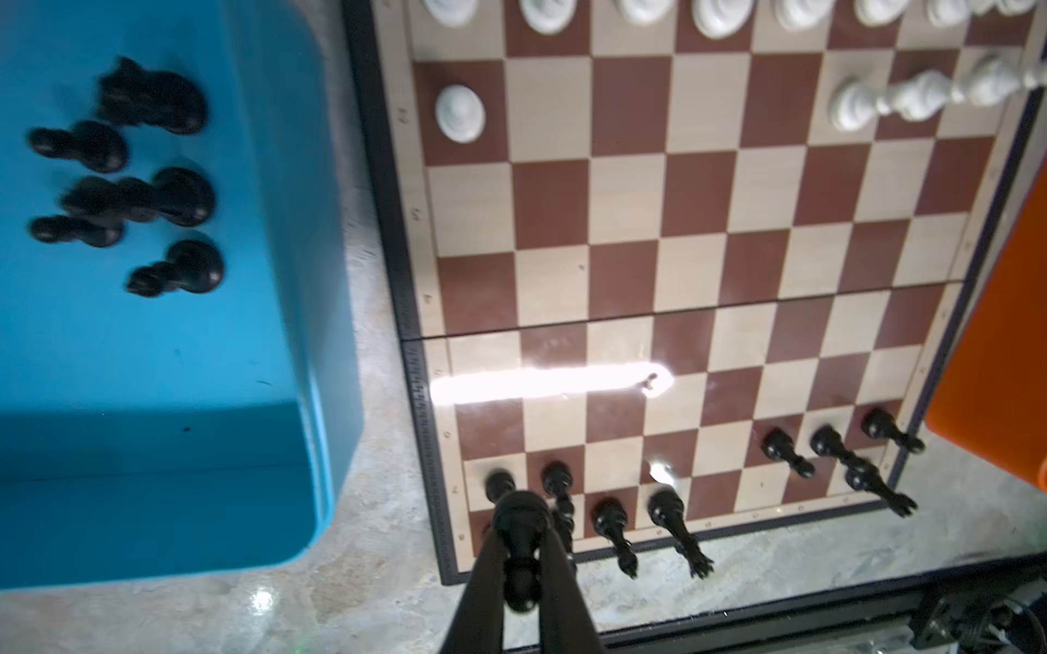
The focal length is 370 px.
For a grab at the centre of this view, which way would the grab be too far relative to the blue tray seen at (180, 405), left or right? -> Right
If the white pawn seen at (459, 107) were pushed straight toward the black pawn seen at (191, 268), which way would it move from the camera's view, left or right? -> Left
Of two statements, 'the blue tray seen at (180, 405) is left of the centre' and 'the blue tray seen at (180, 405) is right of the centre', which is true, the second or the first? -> The first
